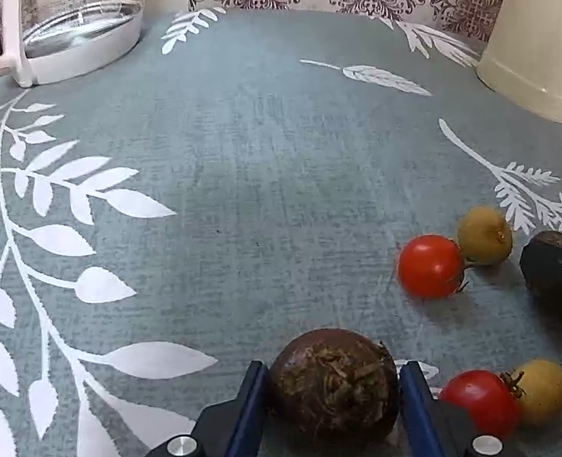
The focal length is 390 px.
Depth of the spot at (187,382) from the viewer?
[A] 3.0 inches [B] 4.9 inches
B
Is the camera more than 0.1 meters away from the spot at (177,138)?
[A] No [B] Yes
B
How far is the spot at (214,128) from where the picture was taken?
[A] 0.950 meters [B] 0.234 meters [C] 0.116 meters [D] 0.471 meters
B
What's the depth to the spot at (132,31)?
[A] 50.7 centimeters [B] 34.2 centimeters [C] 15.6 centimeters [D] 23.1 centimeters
B
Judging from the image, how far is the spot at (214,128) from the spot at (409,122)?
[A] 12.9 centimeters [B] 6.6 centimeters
A
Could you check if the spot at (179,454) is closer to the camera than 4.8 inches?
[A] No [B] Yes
B
